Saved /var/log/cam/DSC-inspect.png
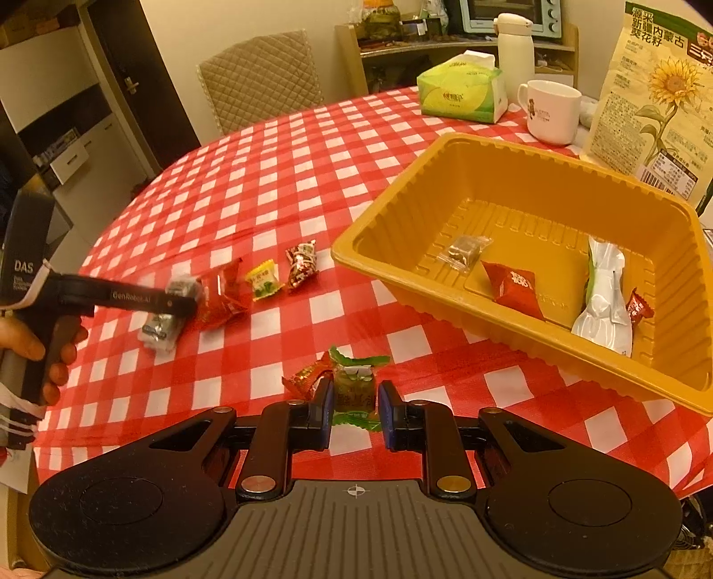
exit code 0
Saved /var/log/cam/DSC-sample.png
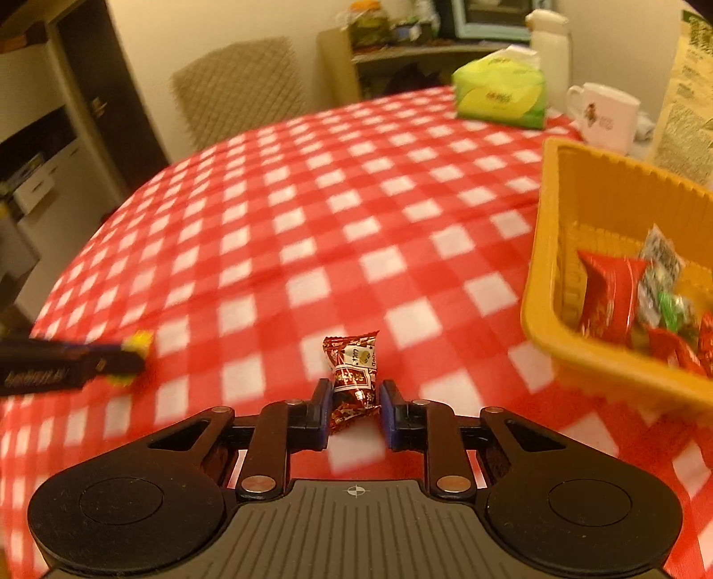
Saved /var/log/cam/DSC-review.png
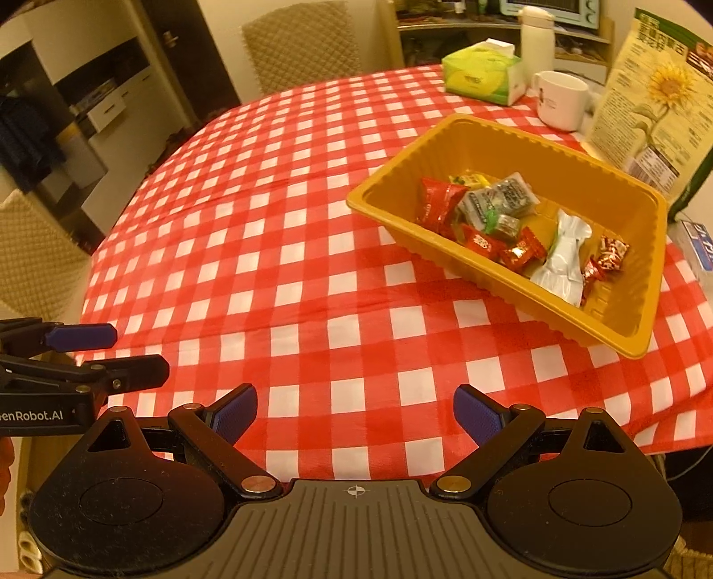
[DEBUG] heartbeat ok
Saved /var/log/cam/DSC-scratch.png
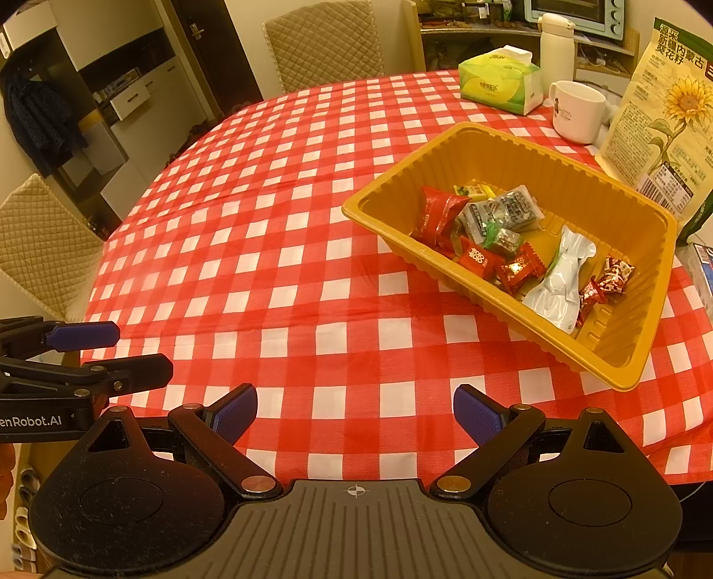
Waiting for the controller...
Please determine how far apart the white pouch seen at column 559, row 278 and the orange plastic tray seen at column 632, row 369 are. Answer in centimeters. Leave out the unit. 11.6
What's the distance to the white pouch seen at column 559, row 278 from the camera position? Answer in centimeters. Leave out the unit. 25.3
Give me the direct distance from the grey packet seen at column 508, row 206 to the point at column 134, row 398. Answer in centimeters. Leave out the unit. 45.8
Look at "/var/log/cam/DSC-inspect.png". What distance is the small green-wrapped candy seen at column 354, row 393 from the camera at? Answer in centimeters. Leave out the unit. 13.9
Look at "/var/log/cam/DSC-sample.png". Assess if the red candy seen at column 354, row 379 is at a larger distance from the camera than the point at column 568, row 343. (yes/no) Yes.
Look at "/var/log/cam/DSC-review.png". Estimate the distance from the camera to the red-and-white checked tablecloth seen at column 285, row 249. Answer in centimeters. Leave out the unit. 37.3
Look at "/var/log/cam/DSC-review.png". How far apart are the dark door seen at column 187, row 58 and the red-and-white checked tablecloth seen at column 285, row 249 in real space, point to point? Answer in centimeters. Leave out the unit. 335.5
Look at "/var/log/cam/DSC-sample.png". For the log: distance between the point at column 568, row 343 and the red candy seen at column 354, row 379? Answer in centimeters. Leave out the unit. 8.9
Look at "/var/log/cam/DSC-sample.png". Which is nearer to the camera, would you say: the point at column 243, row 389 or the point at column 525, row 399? point at column 525, row 399
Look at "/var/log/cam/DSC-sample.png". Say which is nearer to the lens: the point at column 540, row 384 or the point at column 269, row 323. point at column 540, row 384
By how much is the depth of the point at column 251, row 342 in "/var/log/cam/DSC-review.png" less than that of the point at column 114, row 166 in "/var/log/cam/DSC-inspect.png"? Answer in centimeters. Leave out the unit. 184.7
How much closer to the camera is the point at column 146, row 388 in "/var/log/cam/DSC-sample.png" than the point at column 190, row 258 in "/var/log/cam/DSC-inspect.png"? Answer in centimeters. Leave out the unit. 16.3
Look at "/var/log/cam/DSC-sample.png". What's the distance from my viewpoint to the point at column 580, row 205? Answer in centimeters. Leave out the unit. 22.5
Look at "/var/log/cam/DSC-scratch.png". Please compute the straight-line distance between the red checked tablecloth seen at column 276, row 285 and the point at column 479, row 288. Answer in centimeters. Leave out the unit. 21.6
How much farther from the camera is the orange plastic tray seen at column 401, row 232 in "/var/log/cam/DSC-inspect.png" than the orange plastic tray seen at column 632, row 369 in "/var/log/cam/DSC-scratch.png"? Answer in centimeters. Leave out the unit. 10.8
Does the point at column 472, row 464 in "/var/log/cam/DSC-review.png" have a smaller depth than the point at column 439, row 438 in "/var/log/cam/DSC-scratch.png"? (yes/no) Yes.
